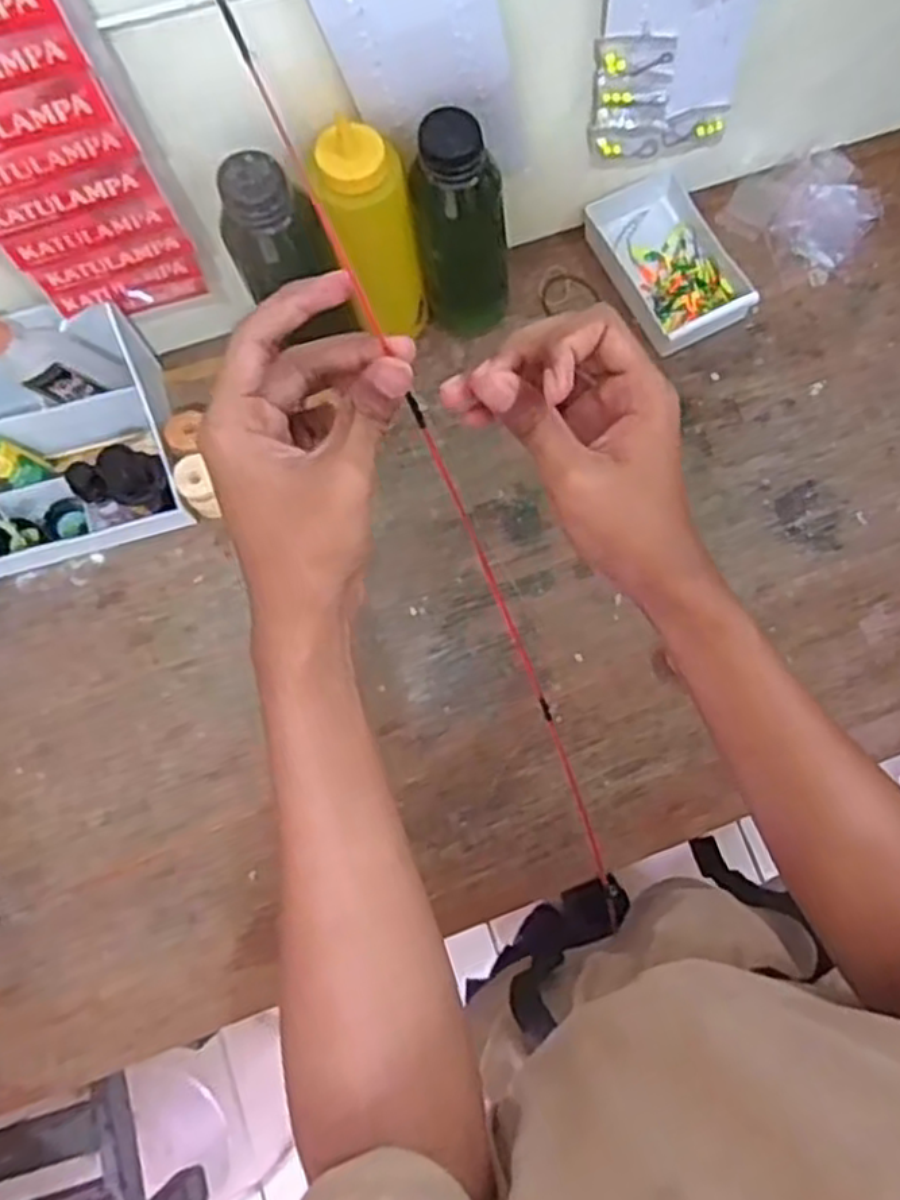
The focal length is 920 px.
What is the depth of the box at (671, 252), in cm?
75.7
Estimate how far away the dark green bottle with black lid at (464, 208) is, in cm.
66.3
